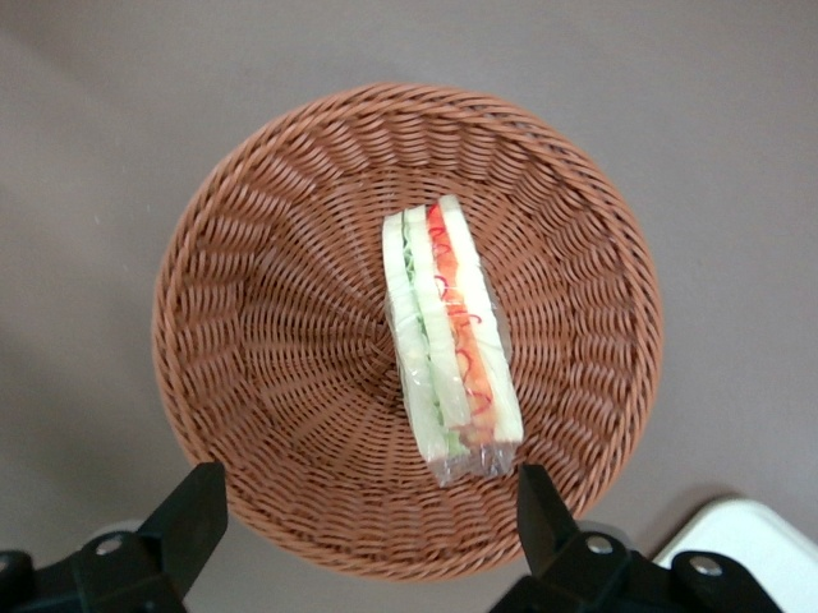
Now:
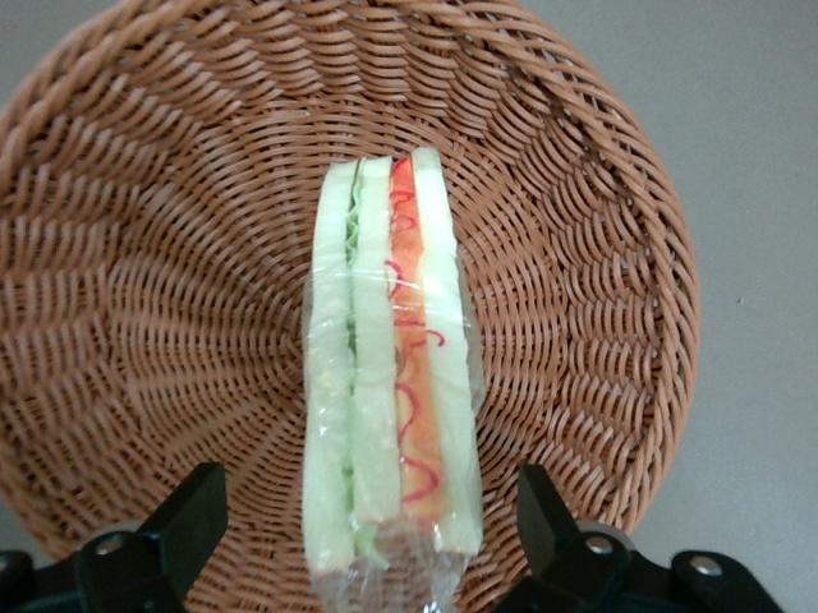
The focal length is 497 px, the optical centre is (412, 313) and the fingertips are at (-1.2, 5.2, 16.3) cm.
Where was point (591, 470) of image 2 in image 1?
[603, 403]
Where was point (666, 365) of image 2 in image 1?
[639, 317]
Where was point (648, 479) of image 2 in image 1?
[643, 401]
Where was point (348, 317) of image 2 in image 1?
[418, 315]
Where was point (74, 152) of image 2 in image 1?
[219, 239]
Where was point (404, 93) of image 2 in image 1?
[426, 159]
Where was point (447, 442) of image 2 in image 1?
[493, 377]
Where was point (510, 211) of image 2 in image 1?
[513, 226]
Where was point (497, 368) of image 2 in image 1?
[523, 340]
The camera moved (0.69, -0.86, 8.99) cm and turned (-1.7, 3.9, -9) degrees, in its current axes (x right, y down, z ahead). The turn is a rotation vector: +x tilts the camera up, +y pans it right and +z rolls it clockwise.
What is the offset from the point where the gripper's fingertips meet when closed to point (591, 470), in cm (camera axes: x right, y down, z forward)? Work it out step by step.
In image 1: (603, 403)
Lens distortion: small
Without the rotation = (603, 403) rotated by (1.7, -3.9, 9) degrees = (550, 411)
Disparity in y = 411 - 470 = -59 px
Pixels from centre = 411 - 313 = 98 px
Depth = (focal length * move down - pixels from centre * move ahead) / disparity = (497 * (-0.86) - 98 * 8.99) / (-59) = (-427.42 - 881.02) / (-59) = -1308.44 / (-59) = 22.2 cm
Right of the camera = (x - centre x) * depth / focal length = (591 - 412) * 22.2 / 497 = 8.0 cm
Down from the camera = (y - centre y) * depth / focal length = (470 - 313) * 22.2 / 497 = 7.0 cm
From the fingertips = (right, down, depth) - fingertips = (8.0, 7.0, 22.2) - (-1.2, 5.2, 16.3) = (9.2, 1.8, 5.9) cm
Would the fingertips close on that exact spot? no
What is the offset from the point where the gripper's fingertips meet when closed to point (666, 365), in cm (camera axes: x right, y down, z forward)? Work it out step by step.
In image 1: (639, 317)
Lens distortion: small
Without the rotation = (639, 317) rotated by (1.7, -3.9, 9) degrees = (597, 334)
Disparity in x = 597 - 666 = -69 px
Pixels from centre = 597 - 412 = 185 px
Depth = (focal length * move right - pixels from centre * move ahead) / disparity = (497 * 0.69 - 185 * 8.99) / (-69) = (342.93 - 1663.15) / (-69) = -1320.22 / (-69) = 19.1 cm
Right of the camera = (x - centre x) * depth / focal length = (666 - 412) * 19.1 / 497 = 9.8 cm
Down from the camera = (y - centre y) * depth / focal length = (365 - 313) * 19.1 / 497 = 2.0 cm
From the fingertips = (right, down, depth) - fingertips = (9.8, 2.0, 19.1) - (-1.2, 5.2, 16.3) = (11.0, -3.2, 2.8) cm
Would the fingertips close on that exact spot? no
